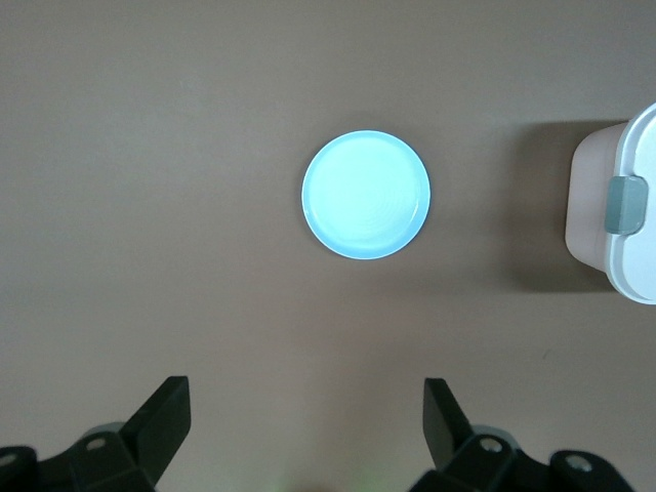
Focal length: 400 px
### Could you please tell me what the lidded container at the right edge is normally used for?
A container like that is normally used for storing things such as food or small items.

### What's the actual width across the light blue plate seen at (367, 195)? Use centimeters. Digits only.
18.6

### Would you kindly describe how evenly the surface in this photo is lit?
The lighting is soft but uneven, with a dark shadow beside the object on the right and a brighter patch near the bottom.

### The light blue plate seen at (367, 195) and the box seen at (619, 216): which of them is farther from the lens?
light blue plate

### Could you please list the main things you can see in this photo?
I can see a round light blue dish, part of a pale lidded container, two black gripper fingers and a plain greyish surface.

